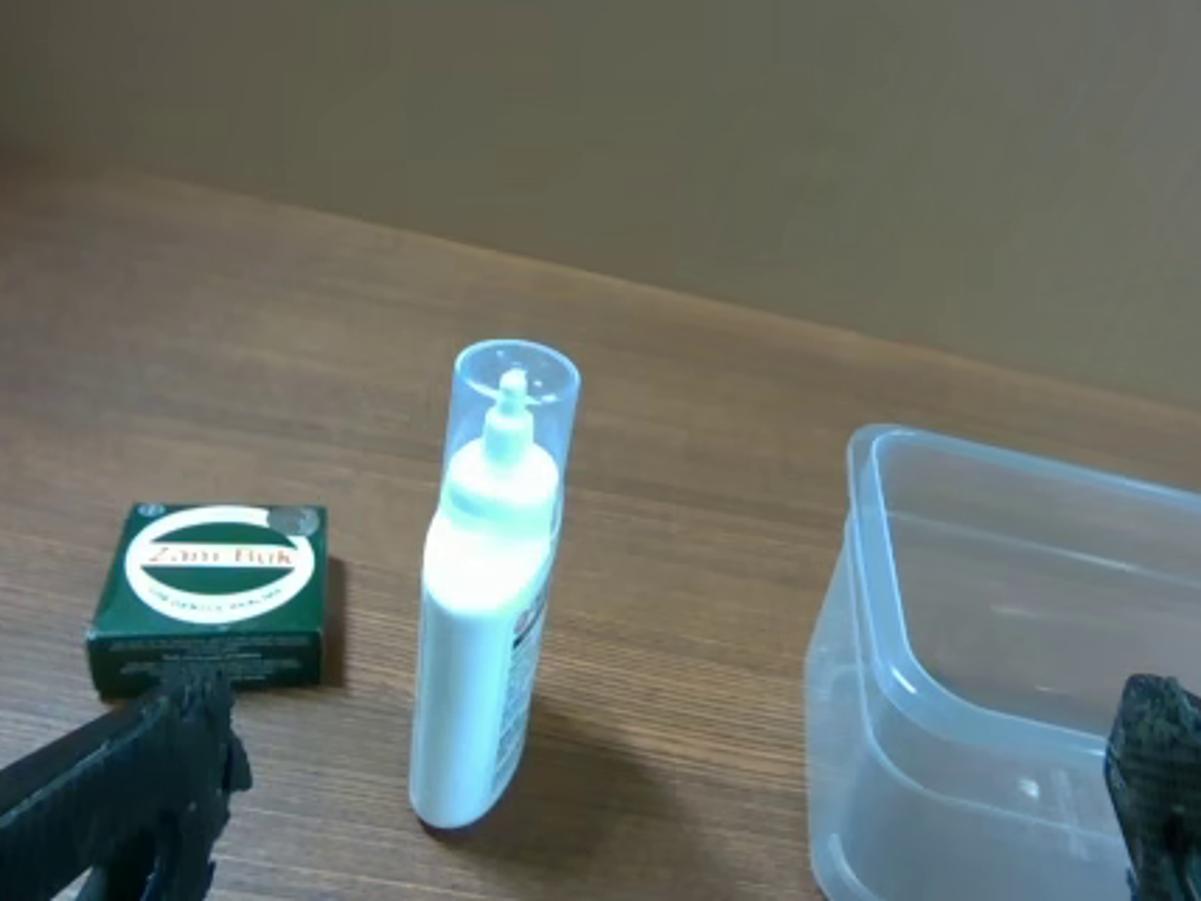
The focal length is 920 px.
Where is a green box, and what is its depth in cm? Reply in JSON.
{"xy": [214, 602], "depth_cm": 27.7}
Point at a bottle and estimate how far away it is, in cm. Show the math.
Pixel: (489, 590)
Edges: (422, 575), (546, 596)
Span in the image = √((546 - 422)² + (596 - 575)²) = 126 px
True span ≈ 3.0 cm
Distance = focal length · true span / span in the image = 920 · 3.0 / 126 = 21.9 cm
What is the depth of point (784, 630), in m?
0.356
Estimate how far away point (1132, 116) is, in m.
0.536
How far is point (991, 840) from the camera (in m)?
0.223
